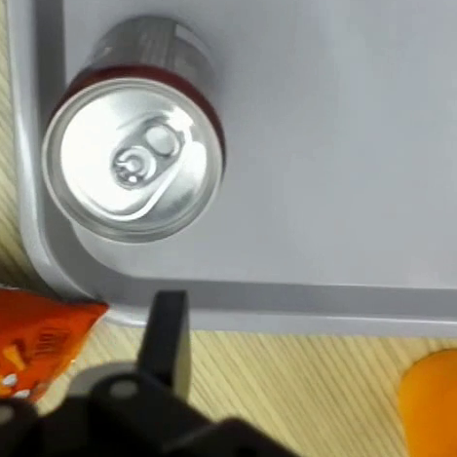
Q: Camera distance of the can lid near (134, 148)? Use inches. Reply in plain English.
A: The estimated depth of the can lid near (134, 148) from the camera is 8.5 in.
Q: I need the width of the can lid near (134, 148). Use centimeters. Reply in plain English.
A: A grasp on the can lid near (134, 148) requires a jaw opening of about 5.3 cm.
